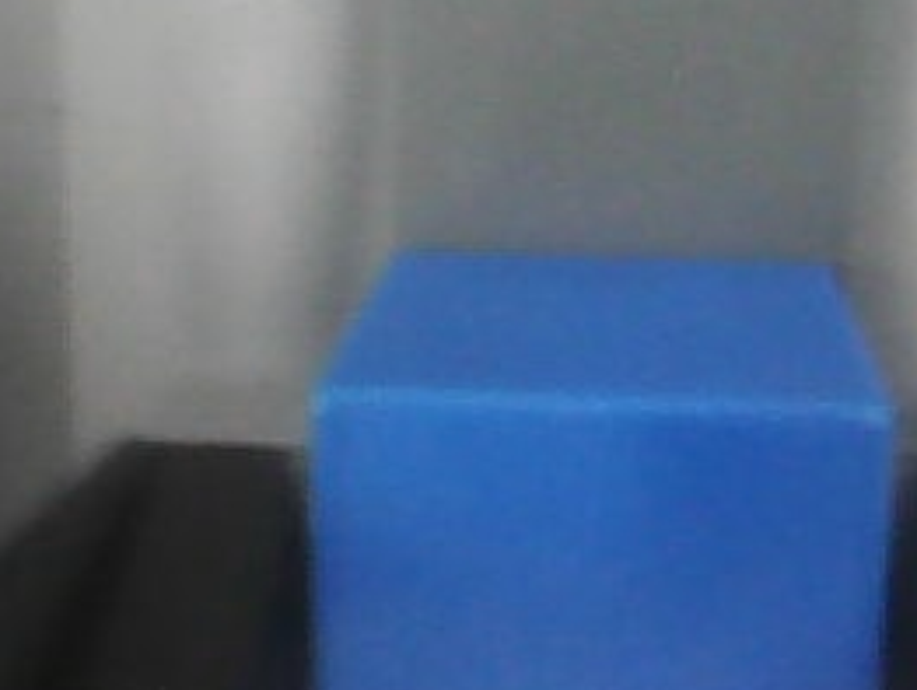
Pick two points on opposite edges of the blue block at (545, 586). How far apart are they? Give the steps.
True size ≈ 3.5 cm
Endpoints: (316, 579), (883, 597)
Size in the image = √((883 − 316)² + (597 − 579)²) = 567 px
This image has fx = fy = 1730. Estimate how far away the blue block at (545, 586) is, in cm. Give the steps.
Distance from the camera = focal length × true size / size in the image = 1730 × 3.5 / 567 = 10.7 cm
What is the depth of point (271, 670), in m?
0.098
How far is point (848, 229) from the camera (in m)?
0.132
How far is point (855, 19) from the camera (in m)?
0.128
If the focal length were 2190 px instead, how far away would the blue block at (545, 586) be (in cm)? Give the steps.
Distance from the camera = focal length × true size / size in the image = 2190 × 3.5 / 567 = 13.5 cm
